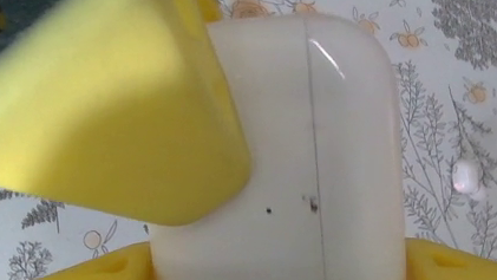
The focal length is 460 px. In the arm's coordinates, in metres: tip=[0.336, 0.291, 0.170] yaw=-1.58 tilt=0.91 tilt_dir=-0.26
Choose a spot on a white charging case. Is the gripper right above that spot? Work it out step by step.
White charging case: at (289, 272)
Going straight down, the gripper lands at: (279, 264)
Error right in the picture ≈ -0.005 m (as if seen from straight overhead; perspective puts the point's pixel right of the landing spot)
Error up in the picture ≈ -0.003 m
Picture right, in the arm's axes = (cos(yaw), sin(yaw)) = (cos(-1.58), sin(-1.58)) = (-0.009, -1.000)
Picture up, in the arm's axes = (-sin(yaw), cos(yaw)) = (1.000, -0.009)
Move = error right × picture right + error up × picture up = -0.005 × (-0.009, -1.000) + (-0.003) × (1.000, -0.009) = (-0.003, 0.005) m
Target = tip + move = (0.336, 0.291) + (-0.003, 0.005) = (0.333, 0.296) m
Distance to move = √((-0.003)² + 0.005²) = 0.006 m
Lined up (within 0.02 m)? 0.006 < 0.02, so yes
